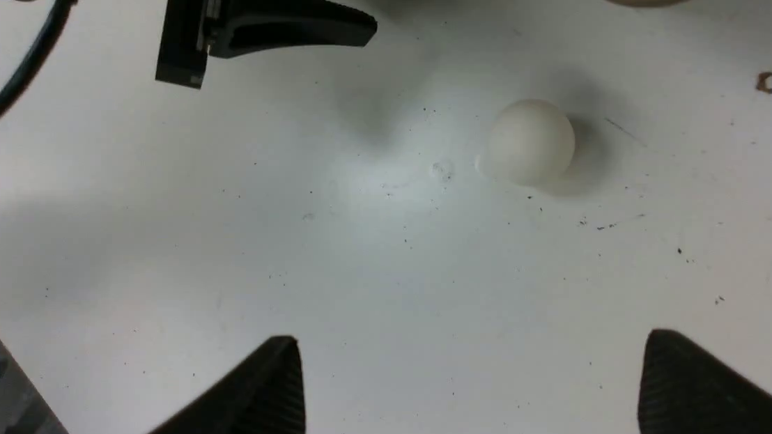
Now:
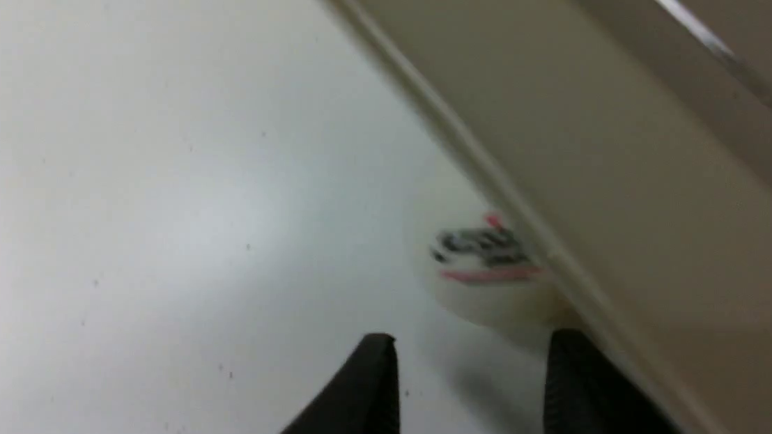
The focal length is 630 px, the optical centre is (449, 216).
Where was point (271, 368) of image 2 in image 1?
[423, 63]
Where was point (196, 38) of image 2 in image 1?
out of view
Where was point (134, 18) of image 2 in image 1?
out of view
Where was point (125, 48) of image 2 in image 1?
out of view
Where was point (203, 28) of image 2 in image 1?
out of view
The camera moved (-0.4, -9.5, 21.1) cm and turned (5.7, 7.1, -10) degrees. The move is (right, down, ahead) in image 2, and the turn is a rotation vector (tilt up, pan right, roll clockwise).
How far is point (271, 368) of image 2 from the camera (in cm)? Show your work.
Match in image 1: (423, 63)
Lens distortion: small
Without the rotation = (423, 63) rotated by (-5.7, -7.1, 10) degrees = (367, 118)
Shift in y = 118 - 368 = -250 px
Pixels from centre = 118 - 216 = -98 px
Depth = (focal length * move down - pixels from centre * move ahead) / shift = (630 * (-9.5) - (-98) * 21.1) / (-250) = (-5985 - (-2067.8)) / (-250) = -3917.2 / (-250) = 15.7 cm
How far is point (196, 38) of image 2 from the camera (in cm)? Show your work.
Match in image 1: out of view, so can't triangulate
Depth by eye ≈ 19.1 cm
